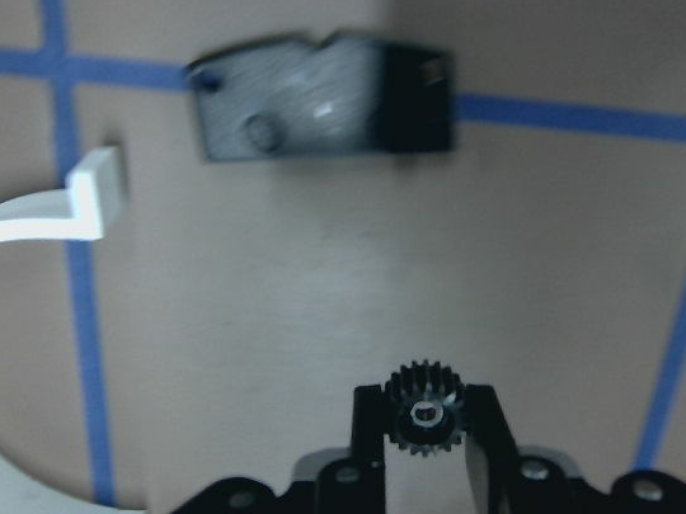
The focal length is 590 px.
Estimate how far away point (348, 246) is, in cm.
22.8
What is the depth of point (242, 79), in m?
0.196
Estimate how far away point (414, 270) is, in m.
0.232
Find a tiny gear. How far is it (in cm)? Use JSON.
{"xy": [423, 392], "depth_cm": 14.6}
